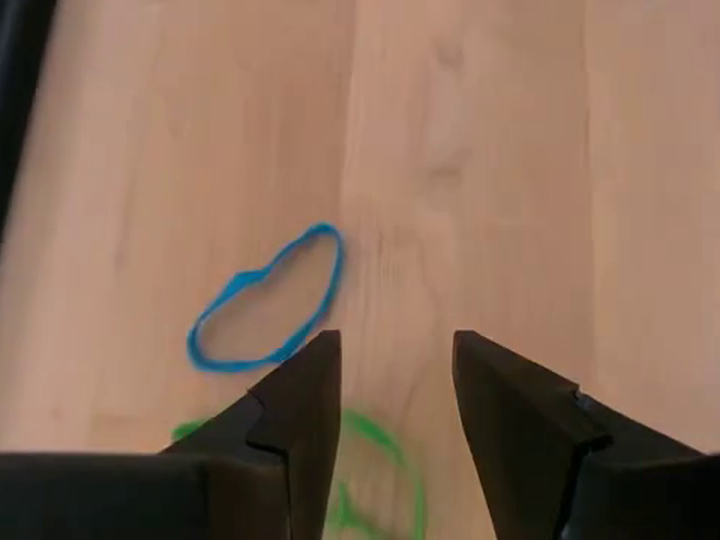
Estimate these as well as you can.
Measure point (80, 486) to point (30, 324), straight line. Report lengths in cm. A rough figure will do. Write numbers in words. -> Twenty-one centimetres
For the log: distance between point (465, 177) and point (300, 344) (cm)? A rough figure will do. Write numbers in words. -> Nine centimetres
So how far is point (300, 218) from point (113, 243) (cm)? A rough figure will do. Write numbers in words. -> Eight centimetres
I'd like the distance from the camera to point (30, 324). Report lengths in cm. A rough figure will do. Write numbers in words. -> Twenty-one centimetres
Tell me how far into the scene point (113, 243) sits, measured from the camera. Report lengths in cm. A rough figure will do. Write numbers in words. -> Twenty-one centimetres
